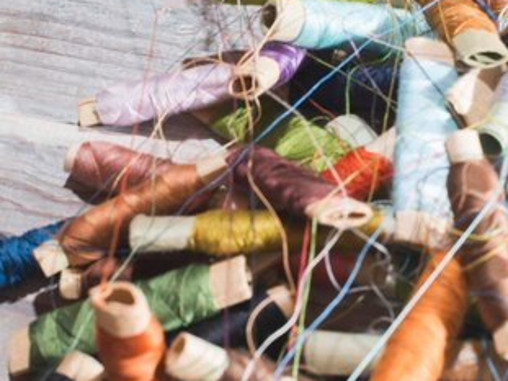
**distance from camera to the light blue thread spool at (423,144)?**
49.1 cm

**What distance is there between the brown thread spool at (402,380) and the light blue thread spool at (423,144)?**
7.3 cm

**the spot at (432,58) vs the brown thread spool at (402,380), which is further away**
the spot at (432,58)

**What depth would a depth sensor at the camera report for the green thread spool at (162,300)?**
47.5 cm

**depth from camera for the spot at (154,172)**
49.9 cm

